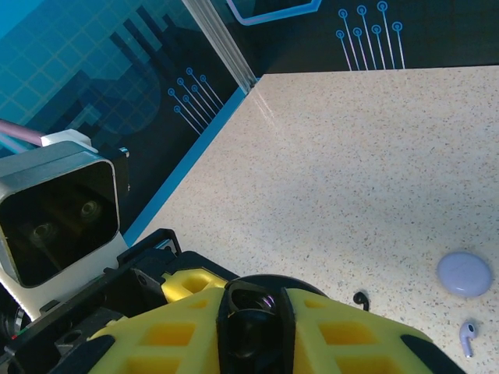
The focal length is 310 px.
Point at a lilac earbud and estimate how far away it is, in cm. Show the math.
Location: (468, 331)
Edges: (468, 322), (468, 357)
Span in pixels = 357 − 322 = 35 px
Actual span ≈ 3.3 cm
Distance from the camera = focal length × actual span / span in pixels = 310 × 3.3 / 35 = 29.2 cm
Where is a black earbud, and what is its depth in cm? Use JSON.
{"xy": [359, 298], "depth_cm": 37.4}
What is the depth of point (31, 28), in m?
0.541
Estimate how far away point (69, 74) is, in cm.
59.4
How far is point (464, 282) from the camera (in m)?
0.318
